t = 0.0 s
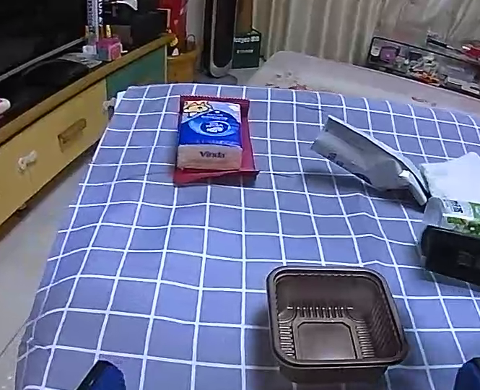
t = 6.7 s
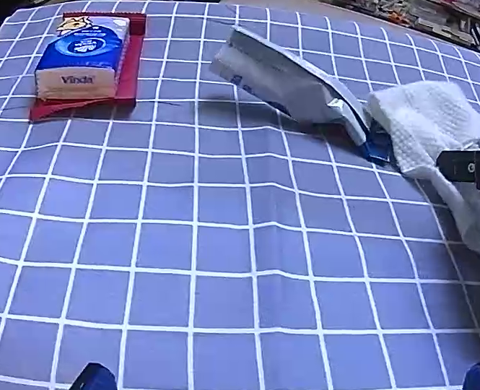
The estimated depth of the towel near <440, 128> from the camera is 270 mm.
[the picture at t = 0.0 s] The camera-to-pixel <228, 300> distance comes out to 258 mm.
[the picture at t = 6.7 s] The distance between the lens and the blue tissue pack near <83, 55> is 259 mm.
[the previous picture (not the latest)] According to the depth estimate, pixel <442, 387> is 209 mm from the camera.
